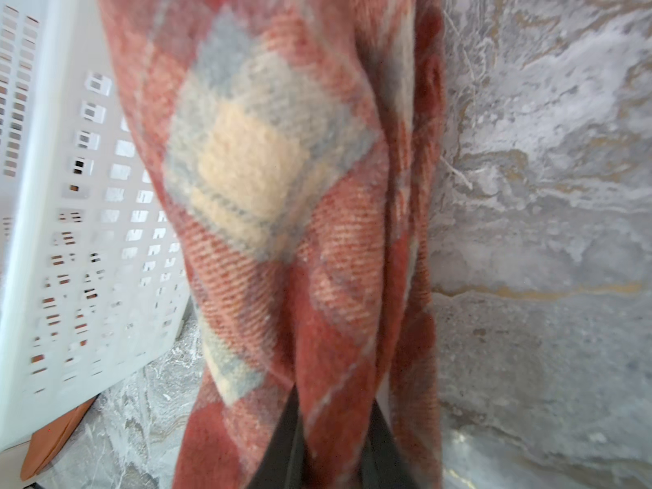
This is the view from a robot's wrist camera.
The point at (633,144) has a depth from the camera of 8 centimeters.
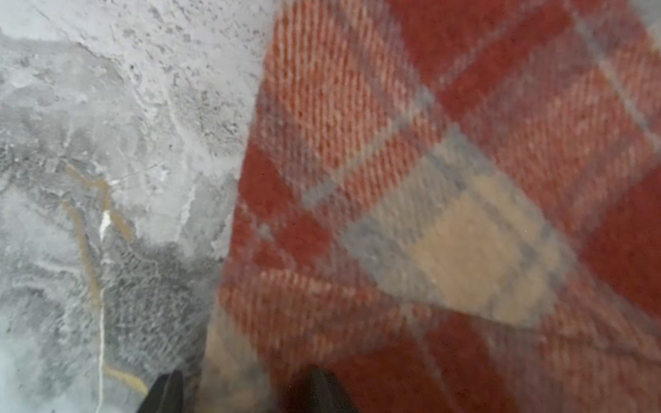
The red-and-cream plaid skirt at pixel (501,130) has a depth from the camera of 11 centimeters.
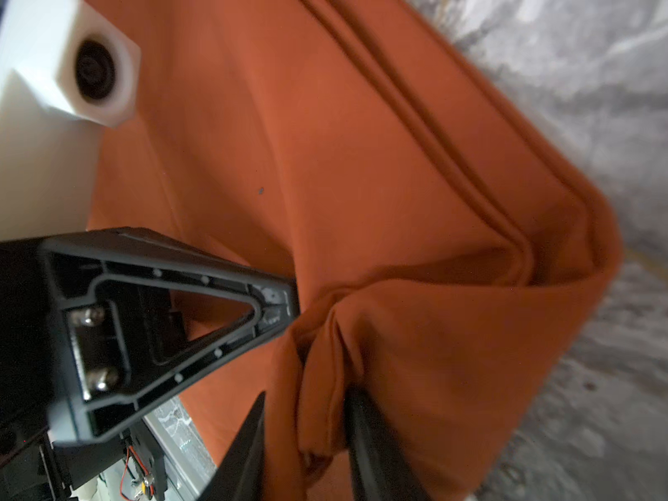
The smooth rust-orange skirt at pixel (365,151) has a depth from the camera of 8 centimeters.
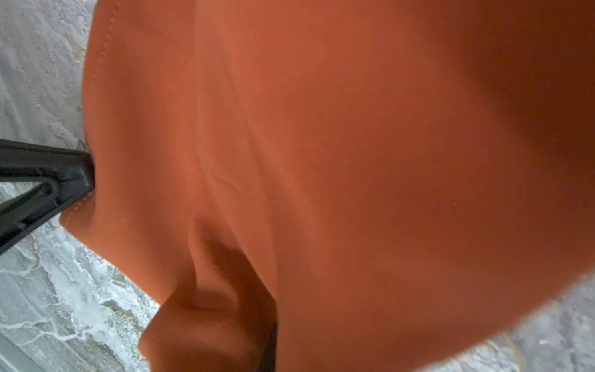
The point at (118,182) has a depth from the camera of 13 centimeters.
